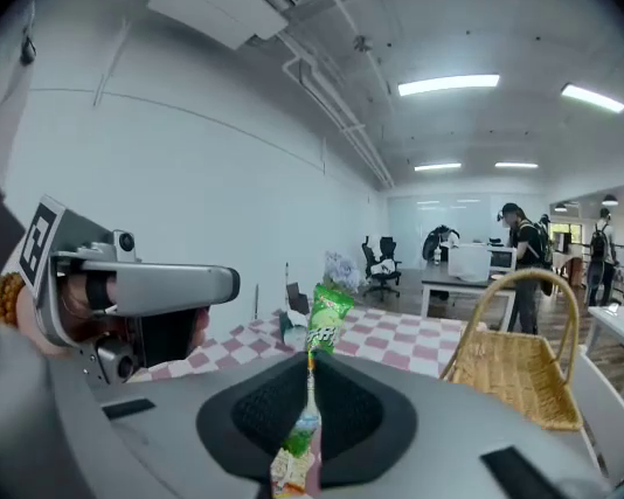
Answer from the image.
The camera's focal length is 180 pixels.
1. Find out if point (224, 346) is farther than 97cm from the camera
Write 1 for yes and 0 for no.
0
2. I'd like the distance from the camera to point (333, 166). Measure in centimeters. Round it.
264
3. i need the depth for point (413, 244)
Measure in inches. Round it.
182
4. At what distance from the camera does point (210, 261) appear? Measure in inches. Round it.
46
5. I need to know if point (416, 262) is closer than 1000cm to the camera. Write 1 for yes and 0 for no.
1
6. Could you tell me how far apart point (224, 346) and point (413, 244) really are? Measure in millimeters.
5201
